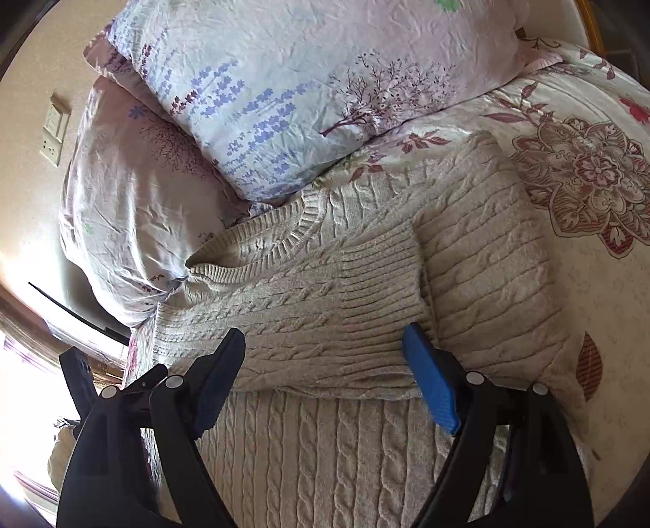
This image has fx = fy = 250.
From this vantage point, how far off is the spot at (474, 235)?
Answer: ~10.6 cm.
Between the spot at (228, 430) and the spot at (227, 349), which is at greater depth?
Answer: The spot at (228, 430).
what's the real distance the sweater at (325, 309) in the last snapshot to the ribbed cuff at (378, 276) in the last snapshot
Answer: ~3.7 cm.
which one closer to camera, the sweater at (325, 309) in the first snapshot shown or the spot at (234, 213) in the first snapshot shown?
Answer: The sweater at (325, 309) in the first snapshot shown.
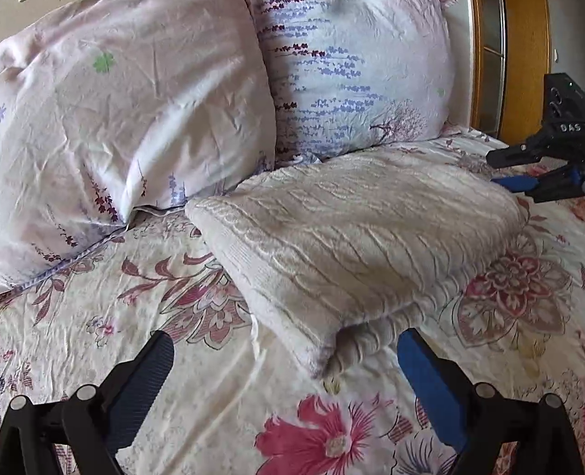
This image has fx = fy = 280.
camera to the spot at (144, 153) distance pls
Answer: ~24.3 cm.
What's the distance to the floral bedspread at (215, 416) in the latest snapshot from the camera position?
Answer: ~12.8 cm.
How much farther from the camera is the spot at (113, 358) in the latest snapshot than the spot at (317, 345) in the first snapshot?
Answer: 2.5 cm.
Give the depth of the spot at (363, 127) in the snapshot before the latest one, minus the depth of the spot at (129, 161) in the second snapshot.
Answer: -3.7 cm.
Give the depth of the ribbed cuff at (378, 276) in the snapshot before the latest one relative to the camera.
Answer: ~13.1 cm.
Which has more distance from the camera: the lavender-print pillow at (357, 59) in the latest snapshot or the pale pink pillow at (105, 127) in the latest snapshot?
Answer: The lavender-print pillow.
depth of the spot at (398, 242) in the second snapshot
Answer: ~16.1 cm.
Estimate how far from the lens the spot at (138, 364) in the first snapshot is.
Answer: ~39.6 cm.
